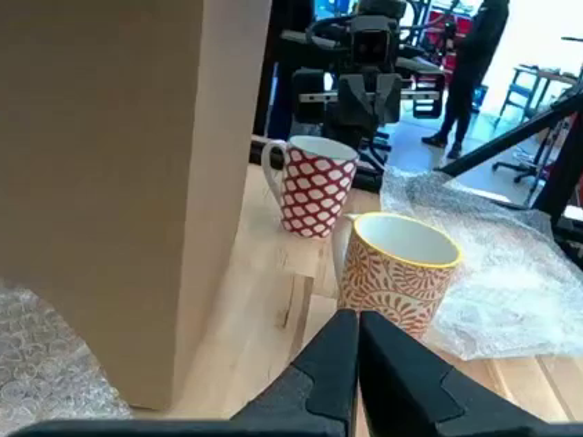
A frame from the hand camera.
Pushing it away from the image centre, which direction does the bubble wrap at pixel (8, 374) go: left or right? Answer: left
Is the horizontal gap from the bubble wrap at pixel (8, 374) to the right edge bigger than half the image width? Answer: yes
